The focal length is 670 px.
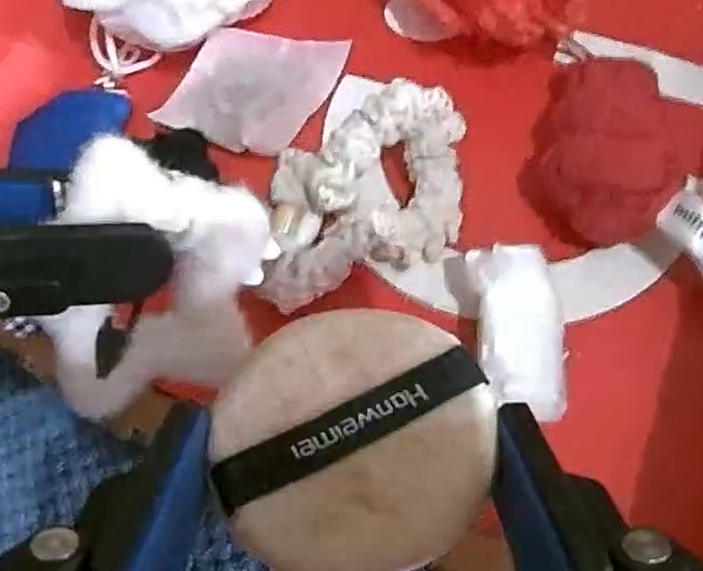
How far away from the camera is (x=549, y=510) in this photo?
0.273 feet

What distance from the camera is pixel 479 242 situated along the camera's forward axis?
0.681ft

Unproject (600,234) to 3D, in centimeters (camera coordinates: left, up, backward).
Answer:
(-7.4, 1.4, -18.6)

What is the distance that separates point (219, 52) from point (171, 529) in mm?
200

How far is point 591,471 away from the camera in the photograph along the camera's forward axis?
0.17m

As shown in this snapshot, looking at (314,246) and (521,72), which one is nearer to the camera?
(314,246)

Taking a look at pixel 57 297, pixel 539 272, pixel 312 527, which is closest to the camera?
pixel 312 527

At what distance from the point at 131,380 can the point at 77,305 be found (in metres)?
0.03

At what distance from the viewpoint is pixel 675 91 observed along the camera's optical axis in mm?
221

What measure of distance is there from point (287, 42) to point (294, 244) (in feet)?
0.30

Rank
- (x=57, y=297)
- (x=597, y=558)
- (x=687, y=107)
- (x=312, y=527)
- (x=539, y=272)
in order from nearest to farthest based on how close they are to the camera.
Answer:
(x=597, y=558) < (x=312, y=527) < (x=57, y=297) < (x=539, y=272) < (x=687, y=107)

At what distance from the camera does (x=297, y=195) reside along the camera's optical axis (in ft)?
0.65

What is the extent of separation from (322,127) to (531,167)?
7.5cm

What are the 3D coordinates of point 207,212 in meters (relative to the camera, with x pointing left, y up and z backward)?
(0.033, 0.016, -0.148)

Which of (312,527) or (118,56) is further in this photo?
(118,56)

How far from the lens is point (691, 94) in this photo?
0.721ft

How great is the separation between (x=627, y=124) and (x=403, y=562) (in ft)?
0.47

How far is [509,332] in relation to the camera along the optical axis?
0.17 m

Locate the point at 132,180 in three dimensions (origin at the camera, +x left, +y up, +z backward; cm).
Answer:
(4.9, 2.3, -14.2)

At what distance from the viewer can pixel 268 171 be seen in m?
0.23

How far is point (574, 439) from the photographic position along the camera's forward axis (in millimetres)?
178

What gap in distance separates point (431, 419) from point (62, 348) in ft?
0.29

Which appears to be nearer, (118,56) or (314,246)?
(314,246)
